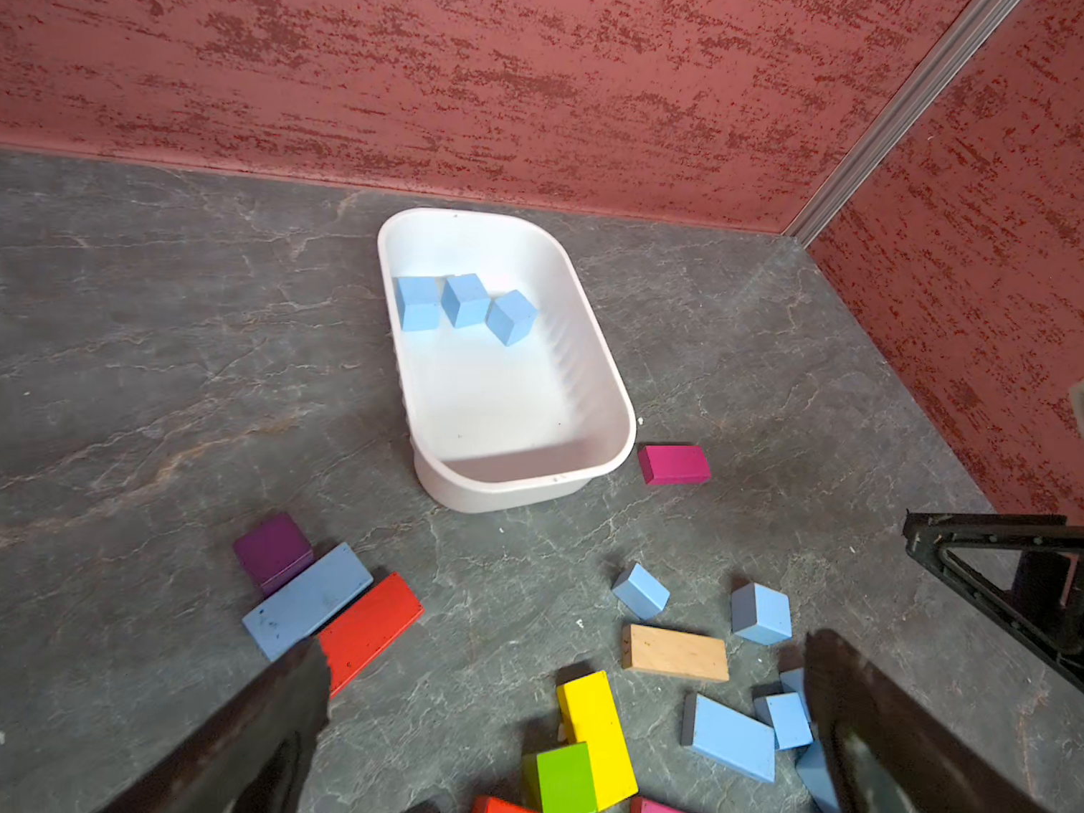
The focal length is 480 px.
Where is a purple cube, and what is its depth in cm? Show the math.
Location: (273, 550)
Endpoints: (257, 527), (292, 577)
Apparent span = sqrt((292 - 257)**2 + (577 - 527)**2) = 61 px
Real span ~ 3.2 cm
Depth = focal length * real span / apparent span = 480 * 3.2 / 61 = 25.2 cm
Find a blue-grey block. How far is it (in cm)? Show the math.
Location: (723, 735)
Endpoints: (684, 717), (774, 758)
Apparent span = sqrt((774 - 684)**2 + (758 - 717)**2) = 99 px
Real span ~ 6.5 cm
Depth = focal length * real span / apparent span = 480 * 6.5 / 99 = 31.5 cm
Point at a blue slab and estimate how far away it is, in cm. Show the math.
Location: (302, 606)
Endpoints: (291, 580), (325, 624)
Apparent span = sqrt((325 - 291)**2 + (624 - 580)**2) = 56 px
Real span ~ 3.0 cm
Depth = focal length * real span / apparent span = 480 * 3.0 / 56 = 25.7 cm
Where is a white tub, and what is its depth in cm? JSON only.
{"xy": [522, 415], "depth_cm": 40.9}
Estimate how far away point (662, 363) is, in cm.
50.9
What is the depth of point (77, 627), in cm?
24.1
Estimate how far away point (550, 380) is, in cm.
43.8
